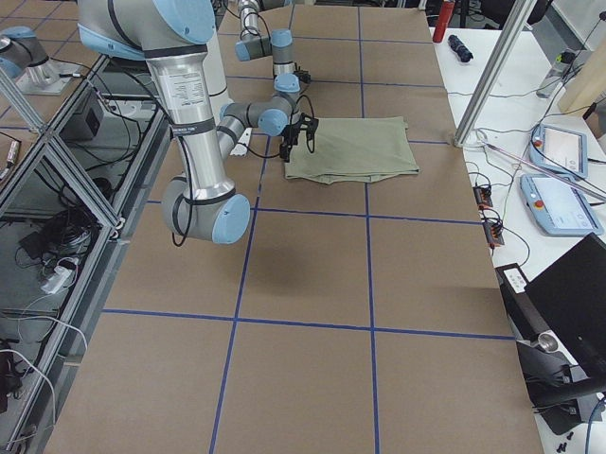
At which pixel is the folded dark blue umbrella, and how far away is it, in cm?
(455, 43), 204.1 cm
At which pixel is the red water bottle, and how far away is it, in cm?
(446, 14), 198.8 cm
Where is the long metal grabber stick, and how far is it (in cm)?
(565, 181), 142.8 cm
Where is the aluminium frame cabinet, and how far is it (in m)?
(75, 187), 1.801 m
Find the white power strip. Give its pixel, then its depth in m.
(60, 276), 1.862 m
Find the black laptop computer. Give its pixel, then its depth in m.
(569, 297), 0.878 m
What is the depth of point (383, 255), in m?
1.149
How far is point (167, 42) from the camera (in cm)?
60.0
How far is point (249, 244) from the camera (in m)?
1.168
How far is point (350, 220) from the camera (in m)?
1.229
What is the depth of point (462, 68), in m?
1.956
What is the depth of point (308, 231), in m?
1.201
